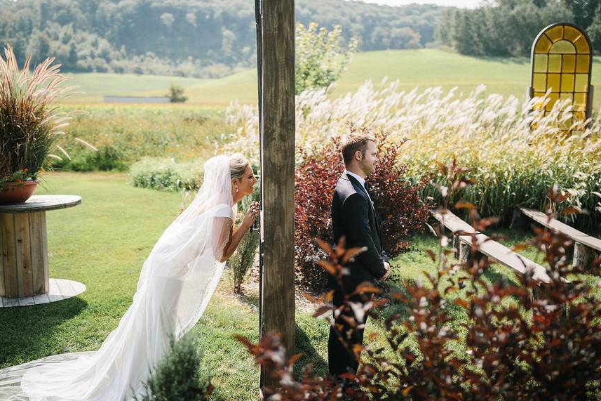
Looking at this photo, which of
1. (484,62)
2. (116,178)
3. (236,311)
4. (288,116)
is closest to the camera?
(288,116)

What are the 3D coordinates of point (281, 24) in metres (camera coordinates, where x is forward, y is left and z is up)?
(2.49, 0.09, 0.85)

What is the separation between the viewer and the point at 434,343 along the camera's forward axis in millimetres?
1619

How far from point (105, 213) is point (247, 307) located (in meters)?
5.87

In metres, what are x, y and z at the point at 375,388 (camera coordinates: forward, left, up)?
(1.72, -0.25, -0.62)

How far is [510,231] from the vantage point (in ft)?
26.7

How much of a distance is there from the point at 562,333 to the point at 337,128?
6617 mm

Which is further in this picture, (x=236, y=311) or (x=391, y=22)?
(x=391, y=22)

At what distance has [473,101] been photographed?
9351mm

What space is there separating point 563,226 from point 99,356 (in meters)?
5.72

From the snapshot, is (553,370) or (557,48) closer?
(553,370)

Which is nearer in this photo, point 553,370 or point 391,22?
point 553,370

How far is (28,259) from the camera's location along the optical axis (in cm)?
522

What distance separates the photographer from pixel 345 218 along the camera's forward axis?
3284 mm

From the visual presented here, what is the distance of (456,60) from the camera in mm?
44659

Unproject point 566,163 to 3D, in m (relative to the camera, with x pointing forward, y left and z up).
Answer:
(8.37, -4.24, 0.58)

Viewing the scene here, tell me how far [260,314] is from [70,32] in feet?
195

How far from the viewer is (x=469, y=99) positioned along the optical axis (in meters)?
8.96

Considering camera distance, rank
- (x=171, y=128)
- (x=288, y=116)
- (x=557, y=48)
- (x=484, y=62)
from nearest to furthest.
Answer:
1. (x=288, y=116)
2. (x=557, y=48)
3. (x=171, y=128)
4. (x=484, y=62)

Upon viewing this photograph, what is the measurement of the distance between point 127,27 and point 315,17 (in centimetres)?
2303

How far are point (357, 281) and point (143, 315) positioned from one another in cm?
145

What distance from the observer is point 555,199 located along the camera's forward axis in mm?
1748

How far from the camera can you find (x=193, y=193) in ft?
30.2
